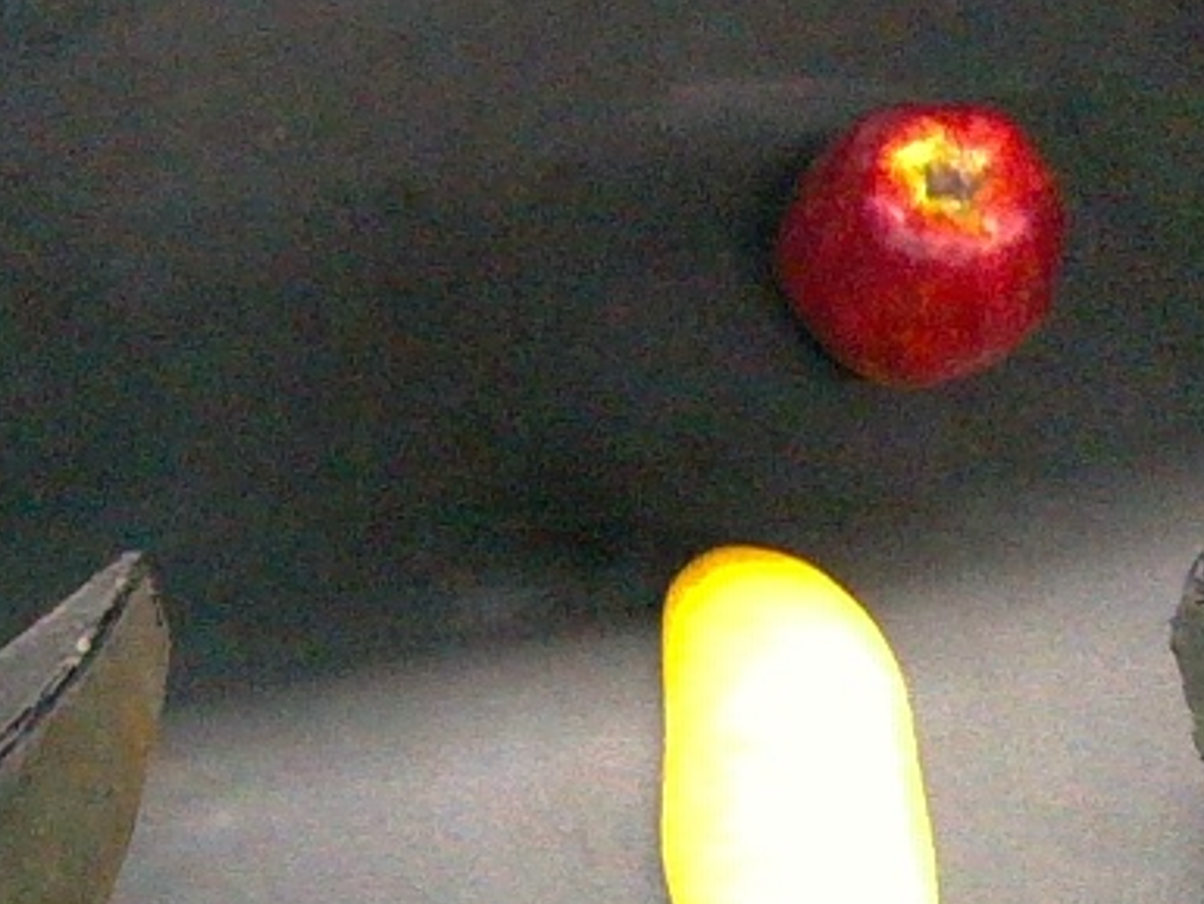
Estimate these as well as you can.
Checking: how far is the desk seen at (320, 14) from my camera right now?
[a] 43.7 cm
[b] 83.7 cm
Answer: a
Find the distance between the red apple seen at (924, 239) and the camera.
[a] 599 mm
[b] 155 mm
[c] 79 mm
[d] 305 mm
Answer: d
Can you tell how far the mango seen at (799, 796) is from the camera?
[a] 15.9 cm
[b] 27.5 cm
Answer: b
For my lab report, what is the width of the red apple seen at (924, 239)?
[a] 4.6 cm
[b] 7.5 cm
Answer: b
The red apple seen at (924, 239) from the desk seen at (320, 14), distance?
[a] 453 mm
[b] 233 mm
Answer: b
